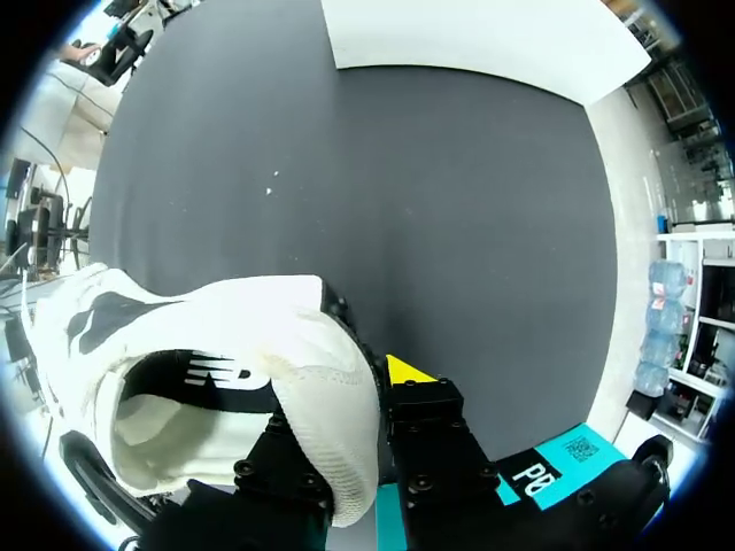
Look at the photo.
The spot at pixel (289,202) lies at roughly 167 millimeters from the camera.
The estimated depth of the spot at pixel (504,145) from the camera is 164 millimeters.
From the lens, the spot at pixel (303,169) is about 166 millimeters away.
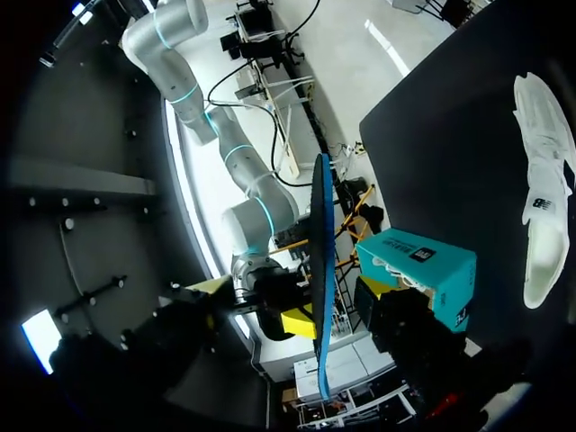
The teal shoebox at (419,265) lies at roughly 341 millimeters from the camera.
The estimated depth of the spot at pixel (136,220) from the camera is 2320 millimeters.
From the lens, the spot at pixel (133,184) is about 2035 millimeters away.
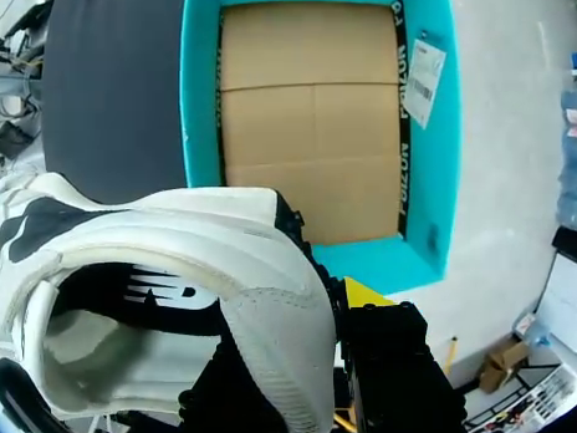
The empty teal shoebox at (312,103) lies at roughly 356 millimeters from the camera.
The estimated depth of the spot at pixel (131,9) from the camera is 283 millimeters.
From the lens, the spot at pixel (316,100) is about 354 millimeters away.
